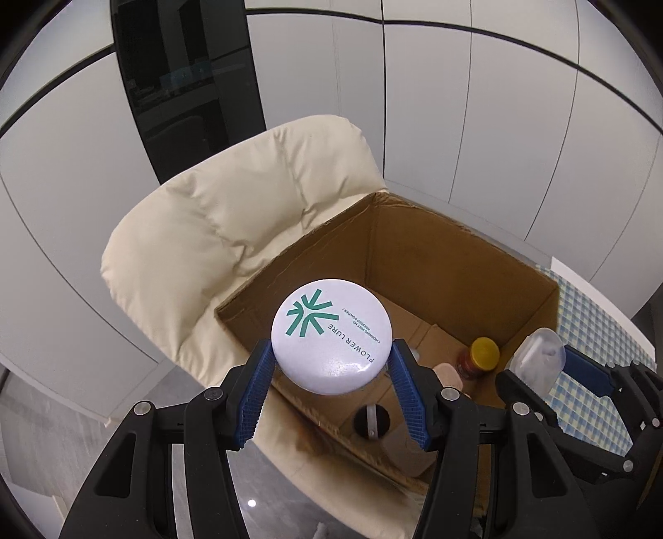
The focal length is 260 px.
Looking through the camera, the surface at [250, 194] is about 0.36 metres away.
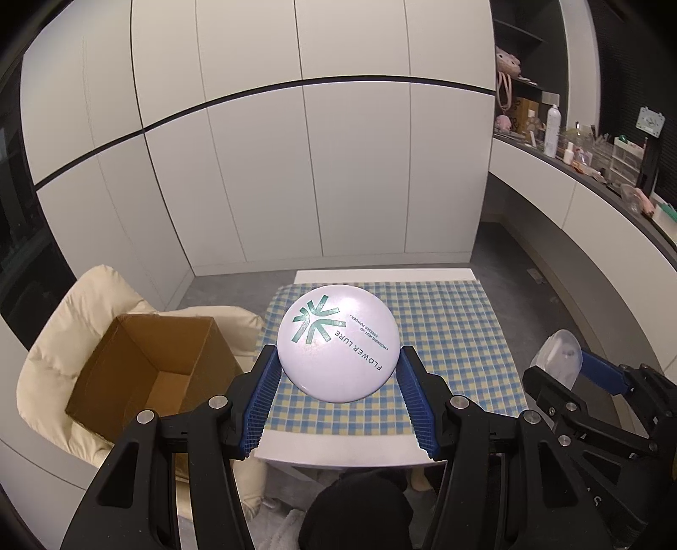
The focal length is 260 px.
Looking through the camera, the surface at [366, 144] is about 1.07 metres away.
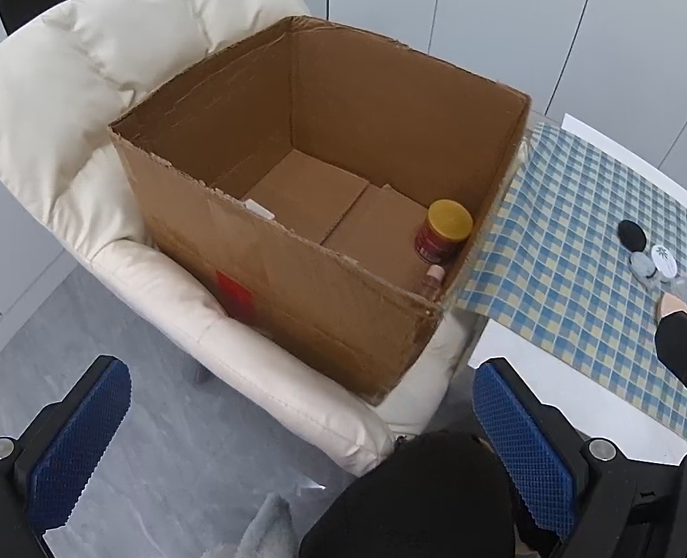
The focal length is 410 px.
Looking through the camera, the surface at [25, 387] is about 0.76 metres away.
